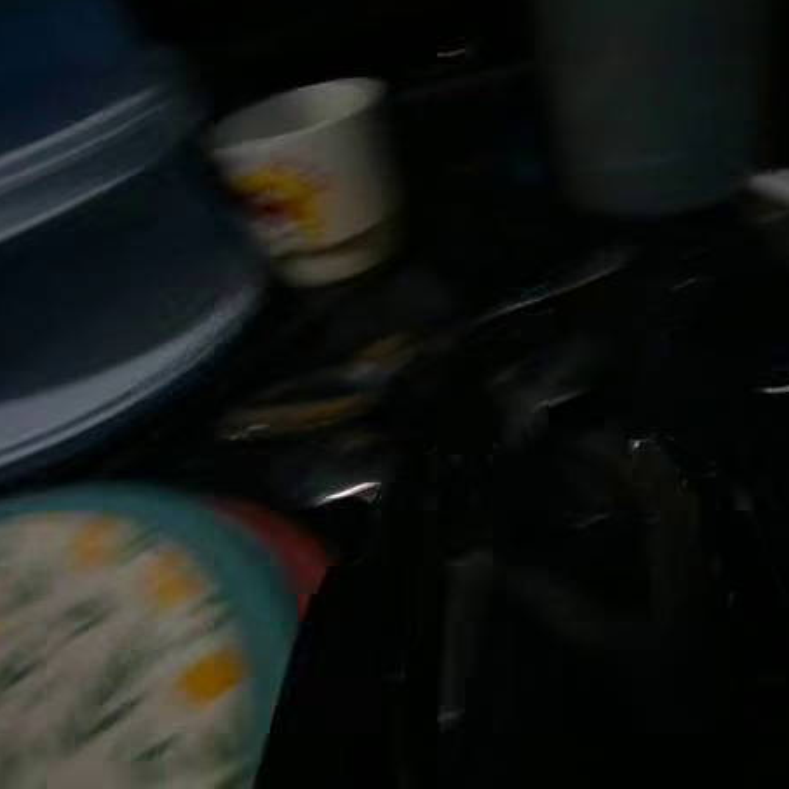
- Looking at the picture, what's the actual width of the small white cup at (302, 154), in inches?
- 2.8 in, roughly.
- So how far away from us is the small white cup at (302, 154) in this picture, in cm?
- Its depth is about 31.4 cm.
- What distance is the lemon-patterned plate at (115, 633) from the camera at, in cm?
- Close to 18.1 cm.
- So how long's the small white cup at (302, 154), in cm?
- I'd put the small white cup at (302, 154) at 10.2 cm.
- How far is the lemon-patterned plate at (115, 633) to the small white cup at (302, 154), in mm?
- Somewhere around 210 mm.
